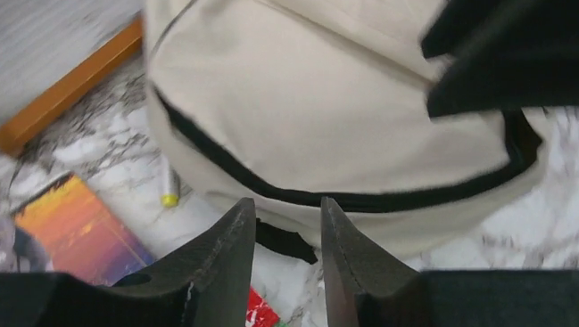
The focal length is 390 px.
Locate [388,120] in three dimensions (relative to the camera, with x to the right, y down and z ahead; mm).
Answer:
(79, -34, 306)

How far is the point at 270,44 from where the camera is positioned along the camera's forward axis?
33.0 centimetres

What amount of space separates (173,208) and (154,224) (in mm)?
18

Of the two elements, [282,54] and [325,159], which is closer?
[325,159]

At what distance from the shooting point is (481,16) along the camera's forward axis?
0.182 metres

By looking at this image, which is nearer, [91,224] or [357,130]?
[91,224]

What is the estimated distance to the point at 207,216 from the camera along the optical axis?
11.83 inches

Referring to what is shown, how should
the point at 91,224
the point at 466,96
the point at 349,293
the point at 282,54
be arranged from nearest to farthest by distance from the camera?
the point at 349,293 < the point at 466,96 < the point at 91,224 < the point at 282,54

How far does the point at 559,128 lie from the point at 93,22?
0.461 metres

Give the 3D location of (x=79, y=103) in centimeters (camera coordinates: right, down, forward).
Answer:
(-17.2, -4.9, 32.1)

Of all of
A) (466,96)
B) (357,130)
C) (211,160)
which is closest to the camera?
(466,96)

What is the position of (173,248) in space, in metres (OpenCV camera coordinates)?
(-0.085, 0.062, 0.289)

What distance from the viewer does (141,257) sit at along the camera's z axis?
0.250m

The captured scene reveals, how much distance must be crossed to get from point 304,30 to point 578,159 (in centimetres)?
29.6

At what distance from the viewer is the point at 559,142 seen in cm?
37.1

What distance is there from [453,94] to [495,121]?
0.419 feet

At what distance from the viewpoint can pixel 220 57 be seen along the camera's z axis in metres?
0.299

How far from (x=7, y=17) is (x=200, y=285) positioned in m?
0.385

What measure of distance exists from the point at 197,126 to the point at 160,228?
4.01 inches

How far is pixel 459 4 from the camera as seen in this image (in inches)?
7.12

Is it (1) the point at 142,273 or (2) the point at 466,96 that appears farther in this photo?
(2) the point at 466,96

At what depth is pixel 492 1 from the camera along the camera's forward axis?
0.578ft

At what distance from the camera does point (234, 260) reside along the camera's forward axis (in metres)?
0.098
